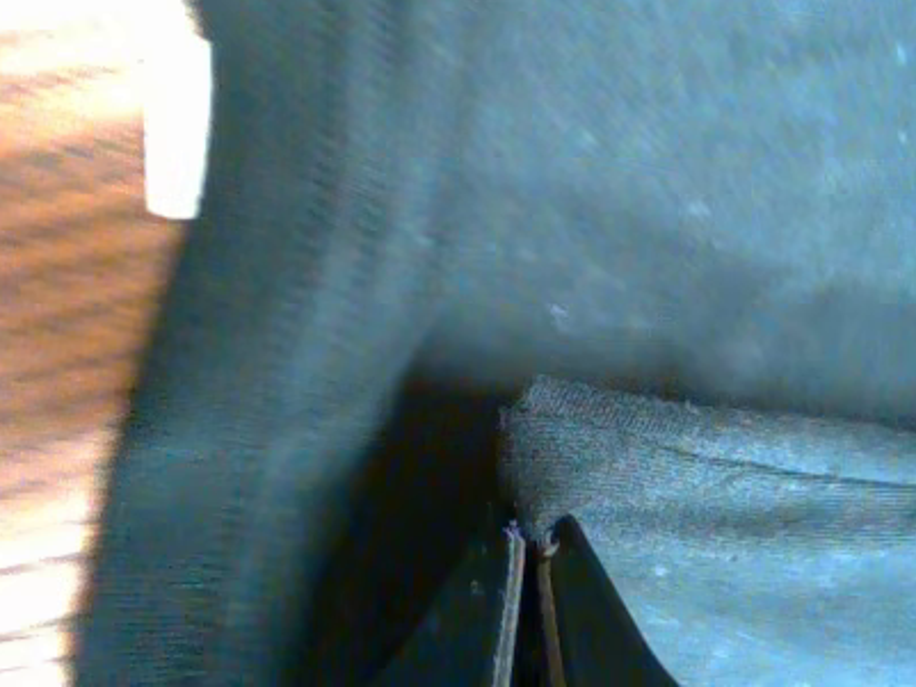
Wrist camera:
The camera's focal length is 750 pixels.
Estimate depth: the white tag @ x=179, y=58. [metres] The depth is 0.106 metres.
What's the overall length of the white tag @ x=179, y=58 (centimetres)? Maybe 2.7 centimetres.
